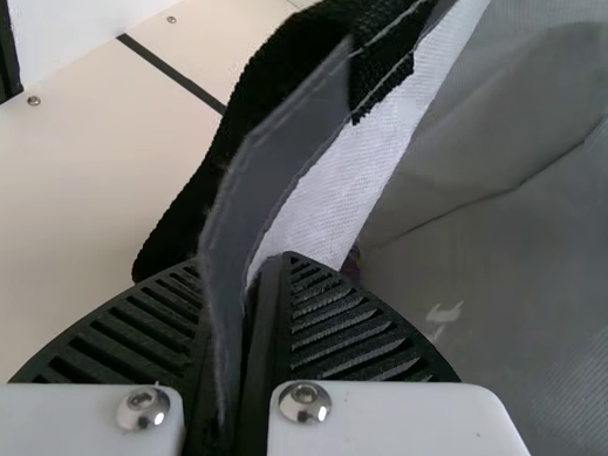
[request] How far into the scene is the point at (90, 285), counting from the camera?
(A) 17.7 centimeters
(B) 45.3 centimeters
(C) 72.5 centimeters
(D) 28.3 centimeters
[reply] B
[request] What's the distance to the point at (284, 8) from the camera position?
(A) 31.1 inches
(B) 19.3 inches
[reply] A
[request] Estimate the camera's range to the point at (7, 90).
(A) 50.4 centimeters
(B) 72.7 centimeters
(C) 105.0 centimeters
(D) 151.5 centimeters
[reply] A
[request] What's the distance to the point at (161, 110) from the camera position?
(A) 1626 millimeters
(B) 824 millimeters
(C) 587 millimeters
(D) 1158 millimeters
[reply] C
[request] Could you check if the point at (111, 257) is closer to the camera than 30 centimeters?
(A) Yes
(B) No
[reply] B
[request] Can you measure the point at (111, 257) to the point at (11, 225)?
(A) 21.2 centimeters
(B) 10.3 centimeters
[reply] B
